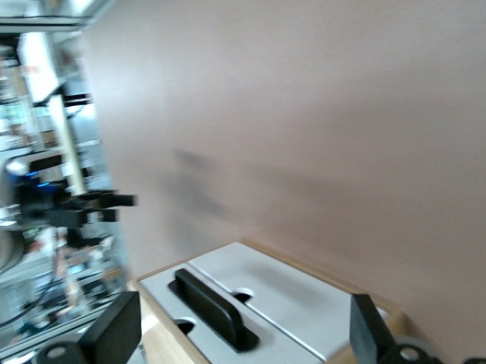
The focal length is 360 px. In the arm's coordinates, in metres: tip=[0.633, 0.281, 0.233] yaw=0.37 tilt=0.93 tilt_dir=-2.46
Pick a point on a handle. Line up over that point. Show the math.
Handle: at (210, 307)
Going straight down, the gripper lands at: (474, 179)
Offset right in the image ≈ -0.191 m
Offset up in the image ≈ -0.178 m
Image right, in the arm's axes = (cos(yaw), sin(yaw)) = (cos(0.37), sin(0.37)) = (0.932, 0.362)
Image up, in the arm's axes = (-sin(yaw), cos(yaw)) = (-0.362, 0.932)
Move = offset right × image right + offset up × image up = -0.191 × (0.932, 0.362) + (-0.178) × (-0.362, 0.932) = (-0.114, -0.235) m
Goal = tip + move = (0.633, 0.281) + (-0.114, -0.235) = (0.519, 0.046) m
Length of the move = √((-0.114)² + (-0.235)²) = 0.261 m
Lined up before the move (within 0.02 m)? 0.261 ≥ 0.02, so no
